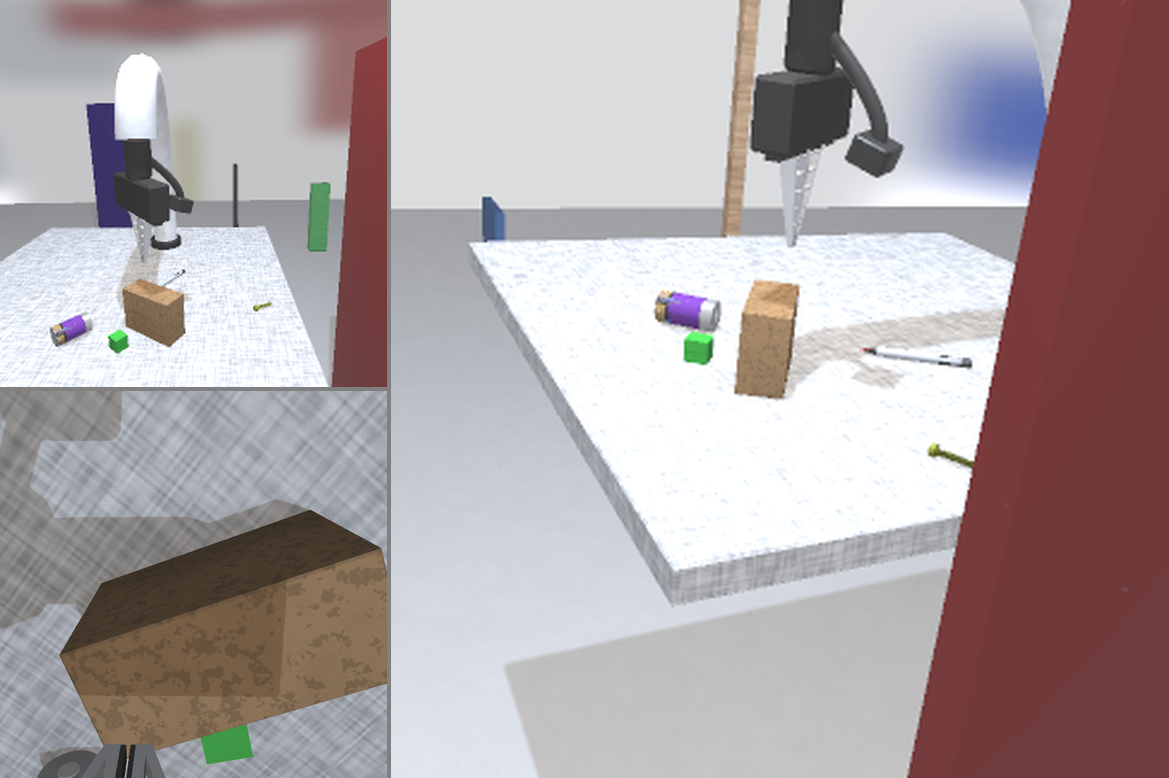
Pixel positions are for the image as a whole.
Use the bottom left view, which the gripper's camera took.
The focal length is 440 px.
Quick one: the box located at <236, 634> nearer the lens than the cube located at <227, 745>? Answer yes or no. yes
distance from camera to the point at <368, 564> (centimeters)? Looks like 12.9cm.
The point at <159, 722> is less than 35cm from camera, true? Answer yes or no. yes
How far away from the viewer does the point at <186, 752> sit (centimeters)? I'd estimate 23.8cm.
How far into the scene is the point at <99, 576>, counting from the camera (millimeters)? Close to 207mm.
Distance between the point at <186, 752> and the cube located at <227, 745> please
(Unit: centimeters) About 3.7cm, straight-line.
